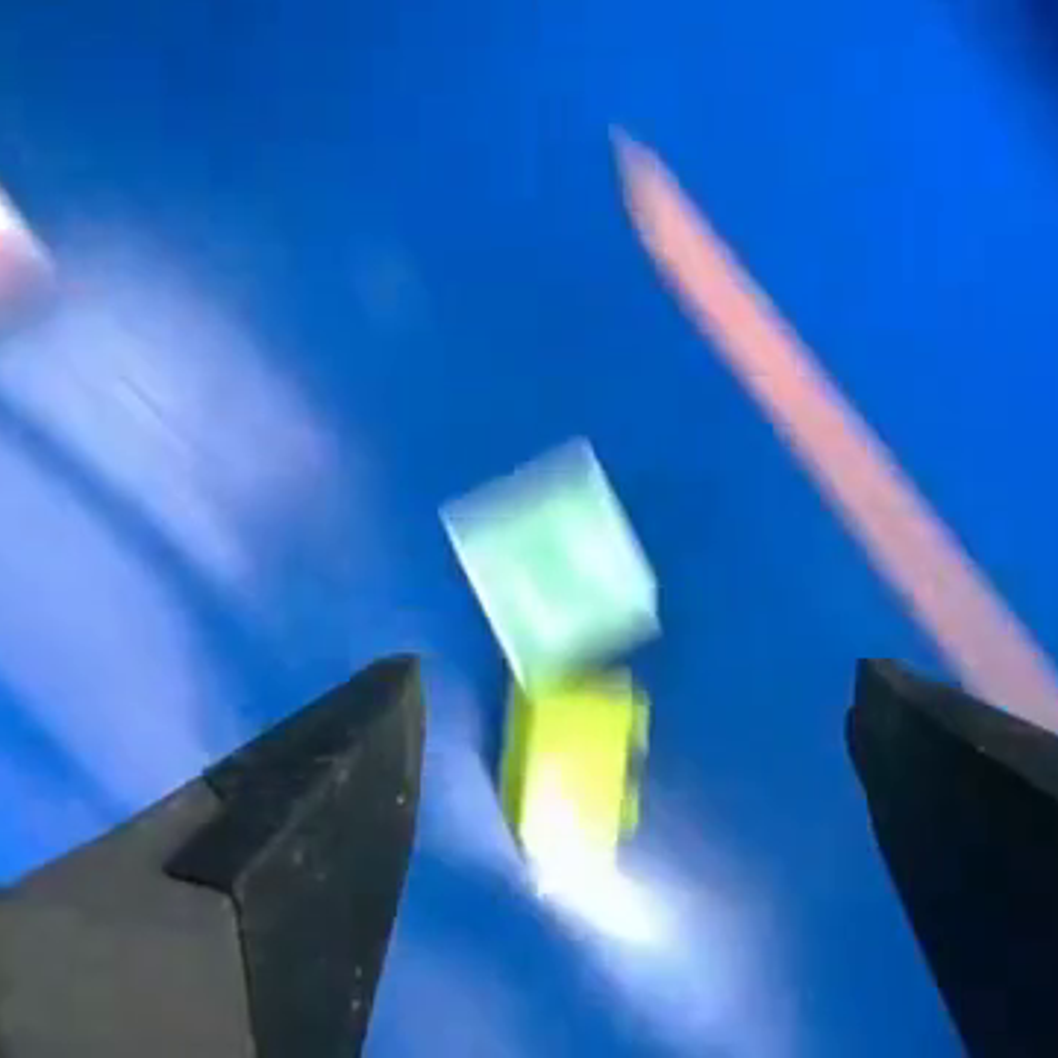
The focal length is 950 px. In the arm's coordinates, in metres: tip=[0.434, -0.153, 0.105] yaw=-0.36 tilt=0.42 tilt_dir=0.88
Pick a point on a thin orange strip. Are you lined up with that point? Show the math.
Thin orange strip: at (965, 618)
Spot straight below the gripper: (538, 631)
Gap right in the picture ≈ 0.107 m
Gap up in the picture ≈ 0.002 m
Picture right, in the arm's axes = (cos(yaw), sin(yaw)) = (cos(-0.36), sin(-0.36)) = (0.936, -0.352)
Picture up, in the arm's axes = (-sin(yaw), cos(yaw)) = (0.352, 0.936)
Move = gap right · picture right + gap up · picture up = 0.107 · (0.936, -0.352) + 0.002 · (0.352, 0.936) = (0.101, -0.036) m
Target = tip + move = (0.434, -0.153) + (0.101, -0.036) = (0.535, -0.189) m
Distance to move = √(0.101² + (-0.036)²) = 0.107 m
Lined up (within 0.02 m)? 0.107 ≥ 0.02, so no
